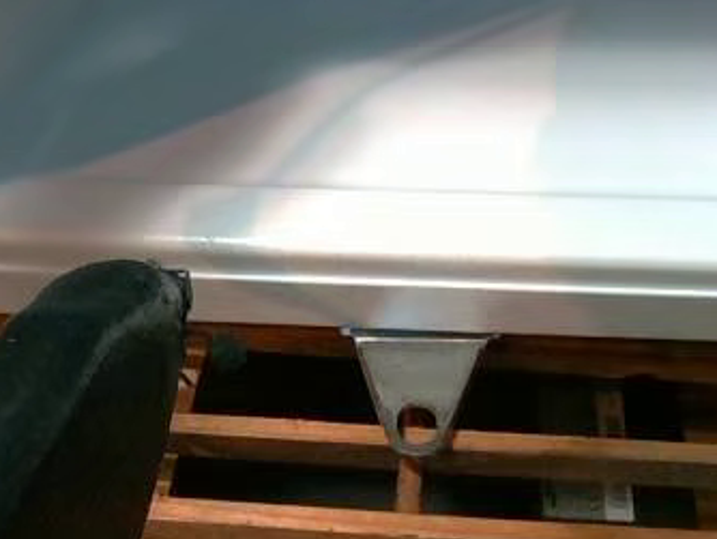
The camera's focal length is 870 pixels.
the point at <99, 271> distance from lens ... 8.8 centimeters
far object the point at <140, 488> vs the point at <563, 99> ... The point at <563, 99>
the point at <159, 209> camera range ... 28.9 centimeters
